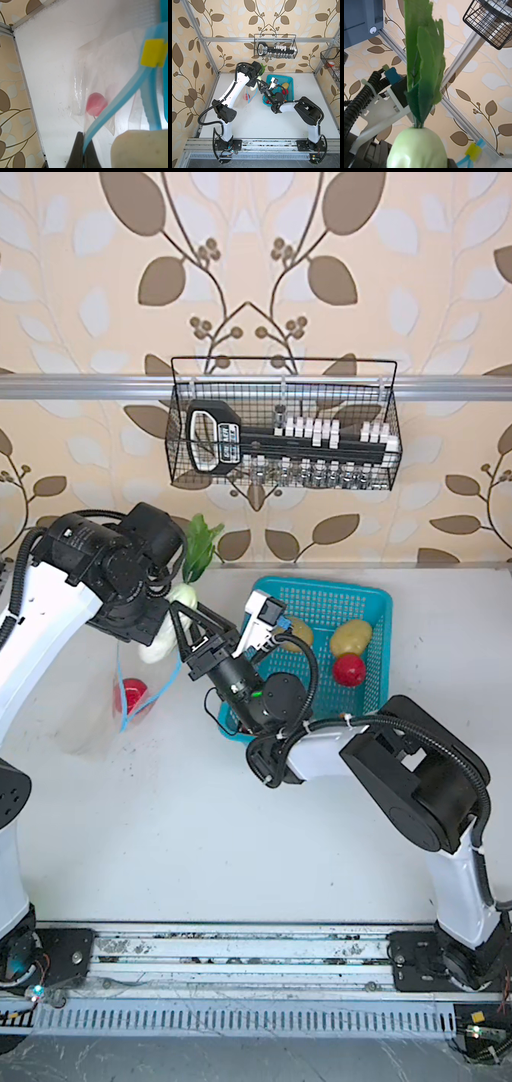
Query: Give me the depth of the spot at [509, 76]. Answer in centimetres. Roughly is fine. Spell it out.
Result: Forty-four centimetres
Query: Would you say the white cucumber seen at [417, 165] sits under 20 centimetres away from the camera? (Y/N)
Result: Y
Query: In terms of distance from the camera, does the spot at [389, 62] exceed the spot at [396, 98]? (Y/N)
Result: Y
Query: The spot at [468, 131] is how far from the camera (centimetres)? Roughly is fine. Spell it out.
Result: Sixty-nine centimetres
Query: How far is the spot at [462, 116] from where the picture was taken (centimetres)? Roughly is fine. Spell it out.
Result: Seventy centimetres
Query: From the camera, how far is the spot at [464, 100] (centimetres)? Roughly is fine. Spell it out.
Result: Sixty-four centimetres
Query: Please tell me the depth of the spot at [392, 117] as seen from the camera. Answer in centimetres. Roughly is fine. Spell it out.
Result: Fourteen centimetres
